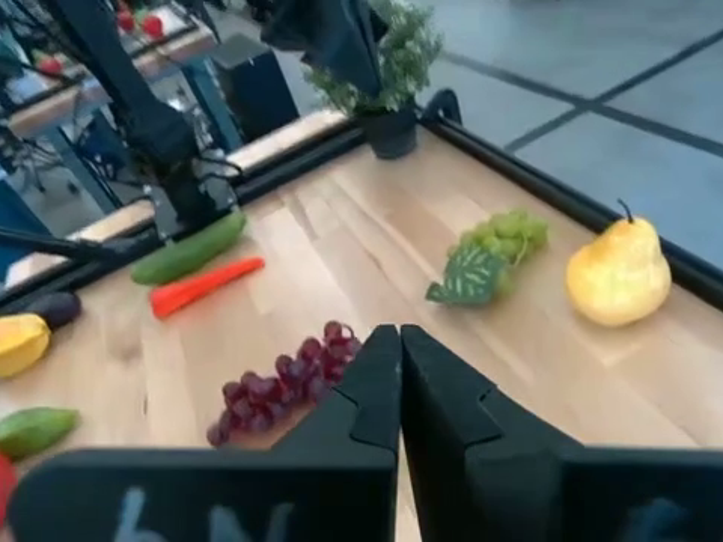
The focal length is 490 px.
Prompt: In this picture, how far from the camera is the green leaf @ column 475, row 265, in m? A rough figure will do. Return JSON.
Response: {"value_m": 0.43}

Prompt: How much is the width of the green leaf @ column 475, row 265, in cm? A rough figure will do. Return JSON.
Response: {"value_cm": 5}

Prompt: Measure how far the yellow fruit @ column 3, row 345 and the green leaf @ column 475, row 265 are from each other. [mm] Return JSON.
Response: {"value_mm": 568}

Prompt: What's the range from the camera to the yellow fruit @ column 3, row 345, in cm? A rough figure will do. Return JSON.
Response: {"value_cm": 59}

